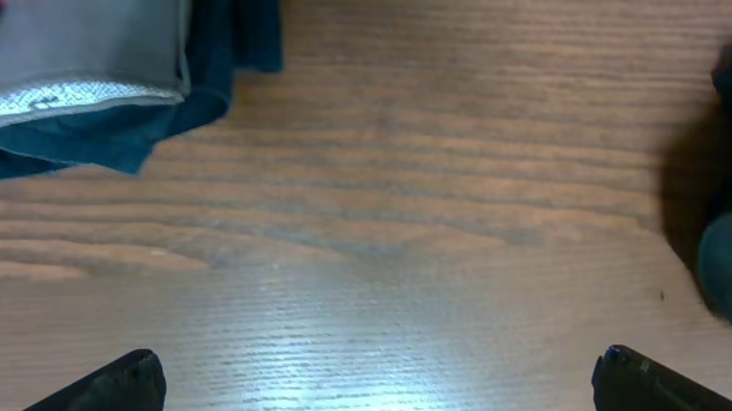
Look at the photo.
Operator: Which of the two, pixel (694,147) or pixel (92,50), is further from the camera?
Robot: pixel (694,147)
Operator: Depth reading at pixel (214,91) (cm)?
Robot: approximately 18.9 cm
Operator: From where the camera stands, is pixel (86,201) or pixel (125,10) closer?
Robot: pixel (125,10)
